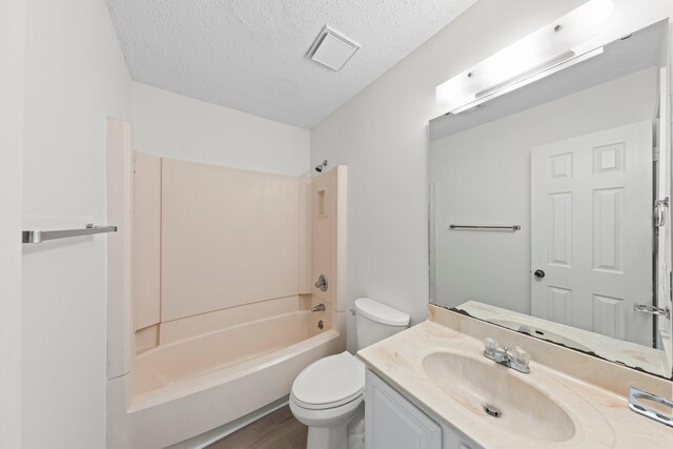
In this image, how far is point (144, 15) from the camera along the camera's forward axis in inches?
45.4

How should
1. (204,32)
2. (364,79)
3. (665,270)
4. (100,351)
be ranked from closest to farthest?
(665,270)
(100,351)
(204,32)
(364,79)

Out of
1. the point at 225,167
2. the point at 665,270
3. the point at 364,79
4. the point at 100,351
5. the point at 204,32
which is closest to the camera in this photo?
the point at 665,270

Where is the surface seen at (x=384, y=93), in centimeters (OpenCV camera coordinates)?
(33, -90, 159)

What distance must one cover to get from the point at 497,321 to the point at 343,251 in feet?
3.78

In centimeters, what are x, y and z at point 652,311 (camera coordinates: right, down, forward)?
(96, 26, 71)

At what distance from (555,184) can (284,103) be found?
1.90m

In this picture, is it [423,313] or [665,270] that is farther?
[423,313]

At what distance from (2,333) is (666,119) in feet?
5.14

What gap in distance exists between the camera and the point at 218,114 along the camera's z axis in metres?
2.03

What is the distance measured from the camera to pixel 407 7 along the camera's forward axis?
44.0 inches

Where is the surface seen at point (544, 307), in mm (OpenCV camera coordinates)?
(812, 325, 914)

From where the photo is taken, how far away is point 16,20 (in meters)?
0.38

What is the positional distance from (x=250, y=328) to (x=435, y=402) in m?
1.78

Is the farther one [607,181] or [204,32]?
[204,32]

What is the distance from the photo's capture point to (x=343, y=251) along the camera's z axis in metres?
1.95

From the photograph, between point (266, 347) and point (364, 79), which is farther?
point (266, 347)

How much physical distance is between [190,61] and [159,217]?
1.08 meters

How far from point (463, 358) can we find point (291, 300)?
67.6 inches

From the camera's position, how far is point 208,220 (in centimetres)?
193

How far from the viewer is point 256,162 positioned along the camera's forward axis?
224 centimetres

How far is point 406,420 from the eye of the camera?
30.0 inches

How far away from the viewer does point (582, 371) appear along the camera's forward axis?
2.57 ft
